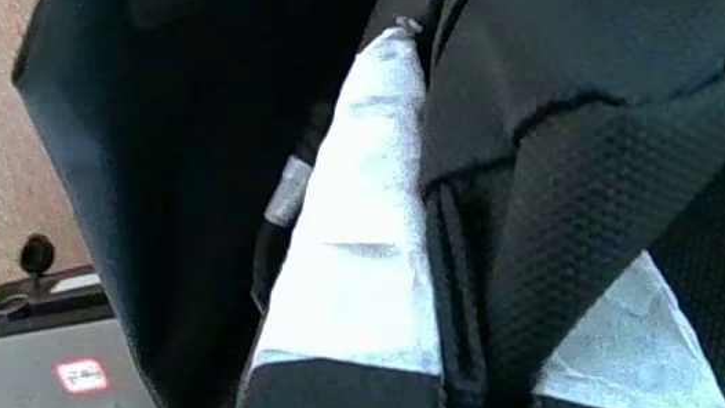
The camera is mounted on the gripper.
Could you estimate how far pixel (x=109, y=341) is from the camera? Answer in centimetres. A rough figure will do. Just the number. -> 56
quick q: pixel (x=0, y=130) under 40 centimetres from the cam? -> No
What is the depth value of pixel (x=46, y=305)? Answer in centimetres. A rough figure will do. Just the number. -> 59
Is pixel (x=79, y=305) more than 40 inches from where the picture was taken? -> No
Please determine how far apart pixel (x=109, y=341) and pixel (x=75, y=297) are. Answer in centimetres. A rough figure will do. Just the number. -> 5
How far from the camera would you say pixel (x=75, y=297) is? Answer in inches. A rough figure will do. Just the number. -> 23
